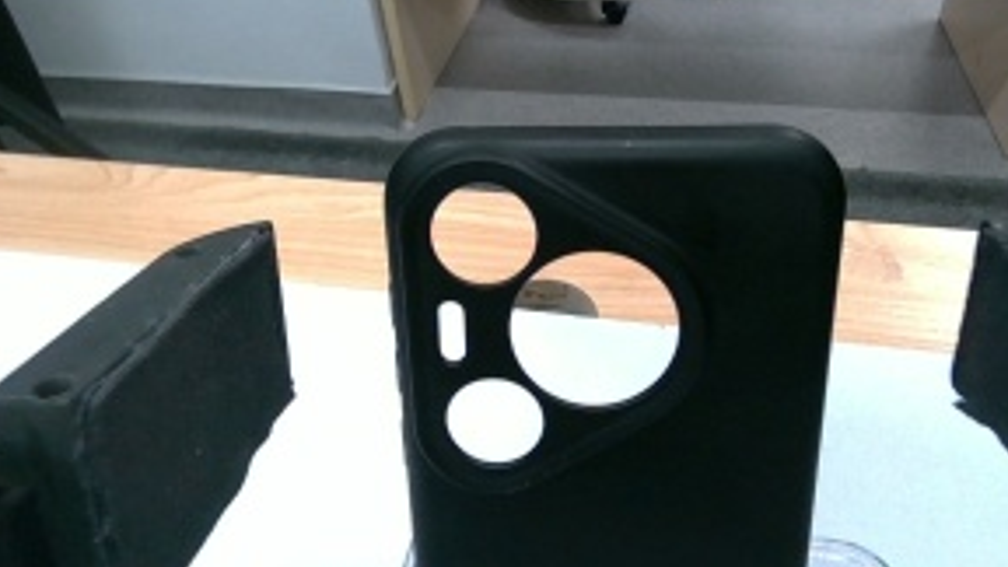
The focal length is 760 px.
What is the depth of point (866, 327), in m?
0.316
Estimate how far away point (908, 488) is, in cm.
24.2
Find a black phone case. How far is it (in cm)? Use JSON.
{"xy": [635, 530], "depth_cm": 14.3}
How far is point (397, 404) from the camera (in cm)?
27.8
